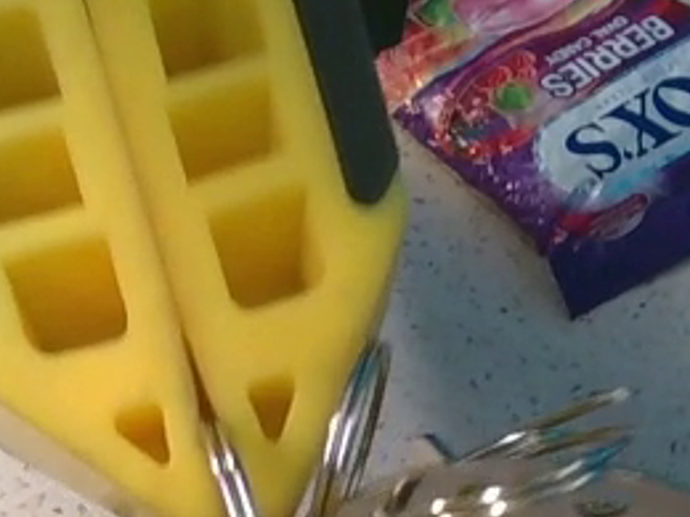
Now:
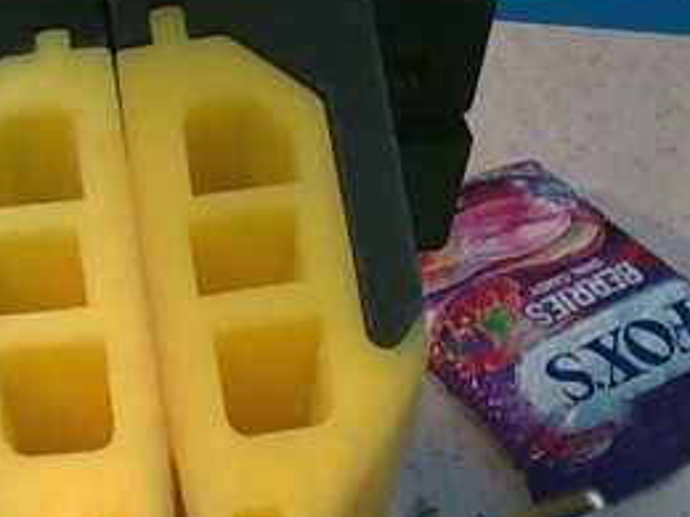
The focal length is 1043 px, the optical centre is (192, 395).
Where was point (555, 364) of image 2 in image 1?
[577, 137]
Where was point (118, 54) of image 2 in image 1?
moved
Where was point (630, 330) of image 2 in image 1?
[659, 90]
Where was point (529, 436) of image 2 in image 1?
[551, 218]
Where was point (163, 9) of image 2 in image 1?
moved
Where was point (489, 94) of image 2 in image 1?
out of view
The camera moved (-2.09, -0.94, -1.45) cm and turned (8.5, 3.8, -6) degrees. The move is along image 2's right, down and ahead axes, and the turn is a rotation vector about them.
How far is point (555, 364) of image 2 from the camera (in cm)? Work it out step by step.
Match in image 1: (577, 137)
Lens distortion: small
Without the rotation = (577, 137) rotated by (-8.5, -3.8, 6) degrees = (508, 336)
Shift in x = 508 - 555 = -47 px
Pixels from centre = 508 - 192 = 316 px
Depth = (focal length * move right - pixels from centre * move ahead) / shift = (1043 * (-2.09) - 316 * (-1.45)) / (-47) = (-2179.87 - (-458.2)) / (-47) = -1721.67 / (-47) = 36.6 cm
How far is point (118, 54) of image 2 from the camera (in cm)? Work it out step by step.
Match in image 1: it moved, so can't triangulate
Depth by eye: about 10.4 cm
